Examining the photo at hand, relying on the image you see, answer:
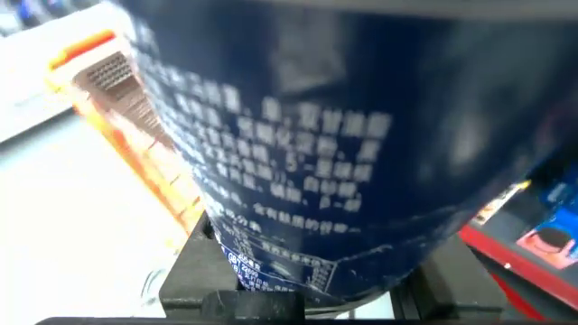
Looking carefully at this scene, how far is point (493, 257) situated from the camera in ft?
2.392

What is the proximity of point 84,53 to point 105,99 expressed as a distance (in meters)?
0.120

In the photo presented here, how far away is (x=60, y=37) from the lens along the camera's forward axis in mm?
1255

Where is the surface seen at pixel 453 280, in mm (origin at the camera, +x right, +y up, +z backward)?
(40, -28, -72)

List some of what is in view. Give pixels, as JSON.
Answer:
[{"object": "dark blue cup", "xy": [316, 134]}]

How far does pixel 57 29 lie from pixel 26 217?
801mm

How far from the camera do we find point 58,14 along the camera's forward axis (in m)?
1.288

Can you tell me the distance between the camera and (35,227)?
42.44 inches

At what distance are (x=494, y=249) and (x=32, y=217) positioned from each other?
1.482 meters

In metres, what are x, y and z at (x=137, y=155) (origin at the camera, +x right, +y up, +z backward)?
(-0.269, 0.018, -0.539)

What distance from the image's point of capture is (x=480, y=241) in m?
0.713

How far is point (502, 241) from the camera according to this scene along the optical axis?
69.3 cm

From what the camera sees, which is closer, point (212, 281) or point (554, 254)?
point (212, 281)

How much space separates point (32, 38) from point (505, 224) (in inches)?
71.33

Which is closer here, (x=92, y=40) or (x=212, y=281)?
(x=212, y=281)

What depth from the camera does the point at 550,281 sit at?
2.290 feet

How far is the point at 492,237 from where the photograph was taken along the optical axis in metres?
0.695
